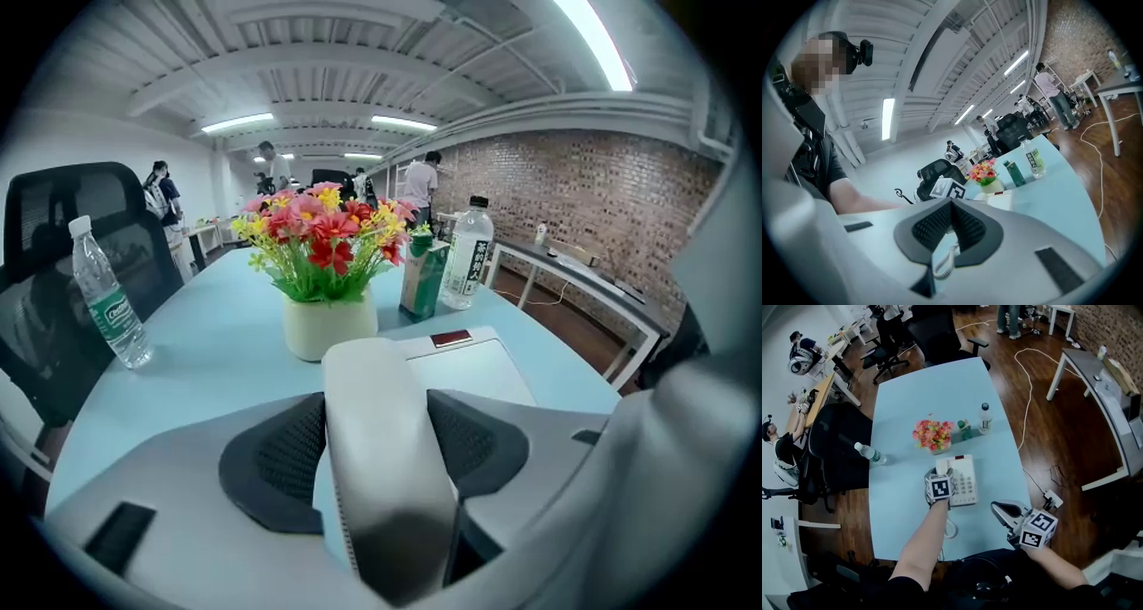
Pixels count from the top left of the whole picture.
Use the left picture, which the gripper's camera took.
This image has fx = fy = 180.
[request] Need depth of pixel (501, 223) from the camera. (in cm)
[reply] Pixel (501, 223) sits about 261.9 cm away.
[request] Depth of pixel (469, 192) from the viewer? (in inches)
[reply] About 120.9 in.
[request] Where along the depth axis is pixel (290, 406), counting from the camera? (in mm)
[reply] 70 mm, roughly.
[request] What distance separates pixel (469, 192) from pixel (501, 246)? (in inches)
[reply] The distance is about 111.6 in.
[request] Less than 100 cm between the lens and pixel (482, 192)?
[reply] Nope
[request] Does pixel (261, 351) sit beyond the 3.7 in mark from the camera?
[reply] Yep
